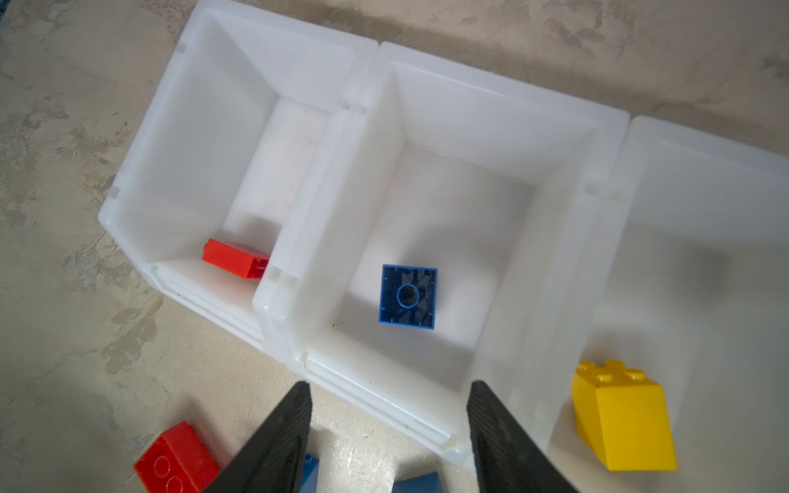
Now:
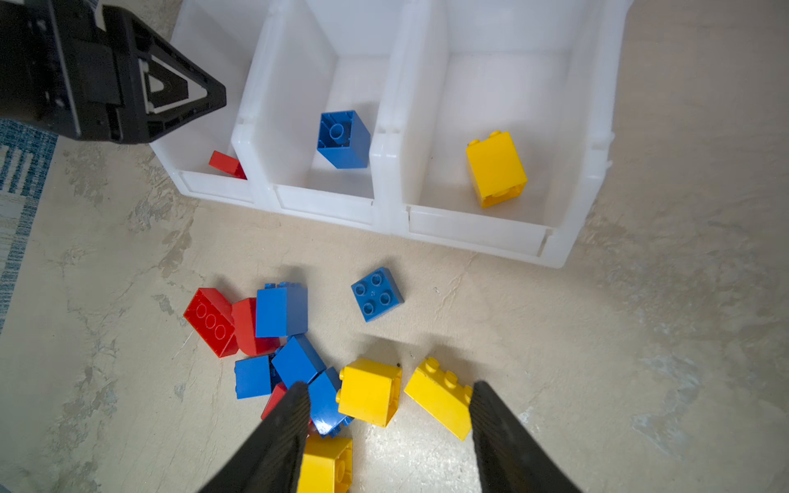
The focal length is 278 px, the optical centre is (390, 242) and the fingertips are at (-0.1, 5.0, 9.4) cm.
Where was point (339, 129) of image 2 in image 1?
[411, 291]
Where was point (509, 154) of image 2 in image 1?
[659, 423]
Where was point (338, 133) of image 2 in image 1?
[410, 298]
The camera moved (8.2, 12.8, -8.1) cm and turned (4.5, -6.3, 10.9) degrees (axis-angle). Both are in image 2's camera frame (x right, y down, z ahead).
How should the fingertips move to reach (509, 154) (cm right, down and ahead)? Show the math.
Same point in image 1: (659, 423)
Lens distortion: small
Corrected for the turn = (659, 423) rotated by (-4.5, 6.3, -10.9) degrees = (783, 414)
Parallax in x = 783 − 509 = 274 px
Pixels from centre = 783 − 390 = 393 px
Depth = (focal length × move right − pixels from centre × move ahead) ÷ parallax = (278 × 8.2 − 393 × (-8.1)) ÷ 274 = (2279.6 − (-3183.3)) ÷ 274 = 5462.9 ÷ 274 = 19.9 cm
Right of the camera ≈ 8.5 cm
Down from the camera ≈ -5.9 cm
From the fingertips = (right, down, depth) − fingertips = (8.5, -5.9, 19.9) − (-0.1, 5.0, 9.4) = (8.6, -10.9, 10.5) cm
If I closed now, would that point be between the fingertips? no
